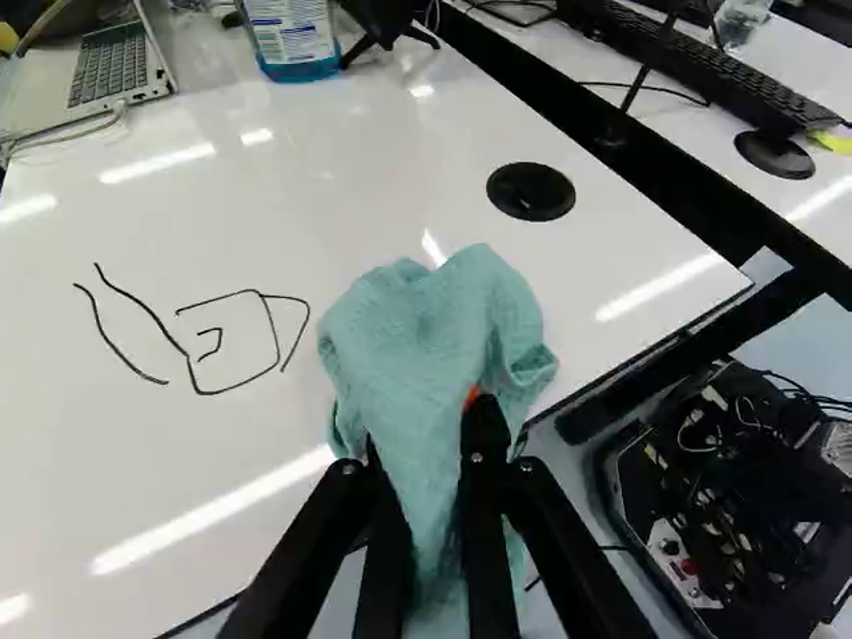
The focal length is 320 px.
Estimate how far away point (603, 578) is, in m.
0.086
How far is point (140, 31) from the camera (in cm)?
47.7
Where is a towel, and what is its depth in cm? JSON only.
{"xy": [433, 333], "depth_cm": 15.0}
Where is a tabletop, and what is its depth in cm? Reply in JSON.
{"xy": [173, 466], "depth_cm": 19.3}
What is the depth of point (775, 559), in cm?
63.1
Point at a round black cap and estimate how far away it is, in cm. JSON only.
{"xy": [530, 192], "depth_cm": 31.8}
